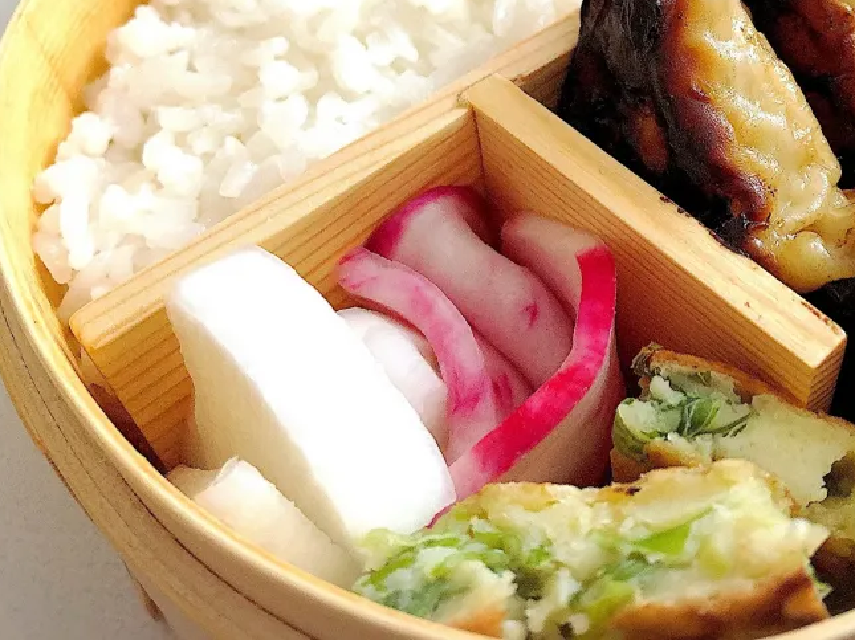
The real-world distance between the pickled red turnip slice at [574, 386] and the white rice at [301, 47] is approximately 3.3 in.
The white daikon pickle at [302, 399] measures 0.9 in across.
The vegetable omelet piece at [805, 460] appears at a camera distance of 7.2 in.
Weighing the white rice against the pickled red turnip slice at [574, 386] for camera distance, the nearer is the pickled red turnip slice.
